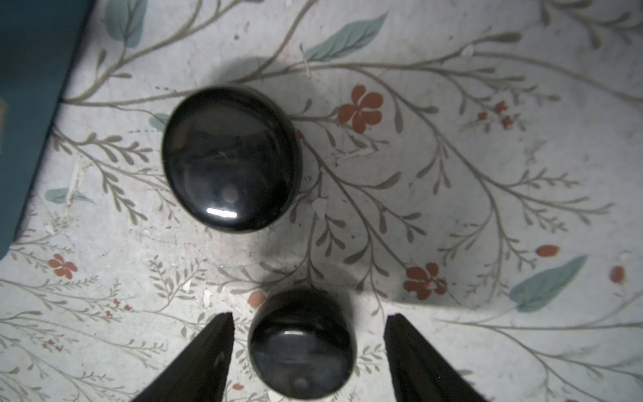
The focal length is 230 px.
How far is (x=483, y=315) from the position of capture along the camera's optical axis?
0.10 meters

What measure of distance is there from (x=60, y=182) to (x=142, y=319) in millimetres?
74

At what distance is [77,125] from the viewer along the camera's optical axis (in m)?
0.09

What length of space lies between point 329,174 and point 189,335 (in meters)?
0.11

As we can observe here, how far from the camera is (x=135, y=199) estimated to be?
10.2 centimetres

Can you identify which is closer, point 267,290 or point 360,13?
point 360,13

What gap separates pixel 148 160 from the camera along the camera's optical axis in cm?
9.6

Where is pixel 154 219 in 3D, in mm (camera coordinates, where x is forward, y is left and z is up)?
(104, 72, -10)

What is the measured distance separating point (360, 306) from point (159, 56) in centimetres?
12.9

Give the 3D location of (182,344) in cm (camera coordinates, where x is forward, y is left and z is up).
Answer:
(12.4, 7.1, -7.6)

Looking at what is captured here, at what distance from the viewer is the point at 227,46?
8.2 centimetres

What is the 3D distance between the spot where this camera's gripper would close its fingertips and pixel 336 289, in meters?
0.02

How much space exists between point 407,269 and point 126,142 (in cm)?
13.1

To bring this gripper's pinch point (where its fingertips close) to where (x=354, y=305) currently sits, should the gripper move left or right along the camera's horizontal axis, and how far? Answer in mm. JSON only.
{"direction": "right", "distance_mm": 20}

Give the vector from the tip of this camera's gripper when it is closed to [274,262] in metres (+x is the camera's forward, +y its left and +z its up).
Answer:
(0.010, 0.018, 0.023)

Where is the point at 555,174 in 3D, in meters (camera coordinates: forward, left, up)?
(0.085, -0.092, 0.008)

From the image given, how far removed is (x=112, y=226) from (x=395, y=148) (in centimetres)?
13.2

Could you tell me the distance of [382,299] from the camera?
106mm

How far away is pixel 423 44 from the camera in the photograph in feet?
0.25

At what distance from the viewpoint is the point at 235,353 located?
0.12 meters

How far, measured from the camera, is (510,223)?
9.1 cm

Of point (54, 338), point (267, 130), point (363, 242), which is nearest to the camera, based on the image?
point (267, 130)

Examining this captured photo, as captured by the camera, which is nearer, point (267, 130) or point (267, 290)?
point (267, 130)

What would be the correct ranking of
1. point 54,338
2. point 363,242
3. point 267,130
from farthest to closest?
1. point 54,338
2. point 363,242
3. point 267,130

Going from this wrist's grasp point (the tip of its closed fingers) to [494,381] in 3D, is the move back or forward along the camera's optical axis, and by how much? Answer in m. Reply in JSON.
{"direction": "forward", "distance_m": 0.019}

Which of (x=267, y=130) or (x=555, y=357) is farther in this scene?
(x=555, y=357)
